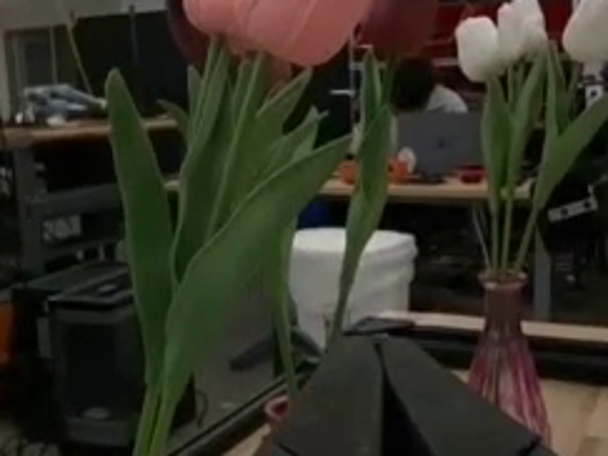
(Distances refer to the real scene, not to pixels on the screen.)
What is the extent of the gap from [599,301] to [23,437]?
2.262m

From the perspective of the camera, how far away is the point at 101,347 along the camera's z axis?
249.2cm

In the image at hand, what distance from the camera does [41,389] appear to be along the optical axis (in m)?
2.661

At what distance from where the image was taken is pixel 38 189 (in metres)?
3.663

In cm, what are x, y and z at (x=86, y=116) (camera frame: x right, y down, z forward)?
(-115.6, -59.0, 432.5)

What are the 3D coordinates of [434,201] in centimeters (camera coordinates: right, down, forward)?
(45.8, -9.1, 285.5)

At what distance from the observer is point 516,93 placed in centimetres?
55.4

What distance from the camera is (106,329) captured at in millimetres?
2472

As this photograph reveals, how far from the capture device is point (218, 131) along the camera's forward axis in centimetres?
23.8

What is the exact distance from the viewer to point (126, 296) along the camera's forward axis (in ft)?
8.172

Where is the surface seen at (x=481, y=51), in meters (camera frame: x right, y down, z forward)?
(0.120, -0.119, 0.549)

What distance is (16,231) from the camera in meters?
3.607

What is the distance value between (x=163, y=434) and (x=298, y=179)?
9.3cm

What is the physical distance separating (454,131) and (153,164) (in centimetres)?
295.5

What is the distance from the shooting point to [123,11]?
17.407 feet

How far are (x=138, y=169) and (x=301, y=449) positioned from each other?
0.611 feet

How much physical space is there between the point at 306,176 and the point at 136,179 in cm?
5.5

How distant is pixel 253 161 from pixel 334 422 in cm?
17.0
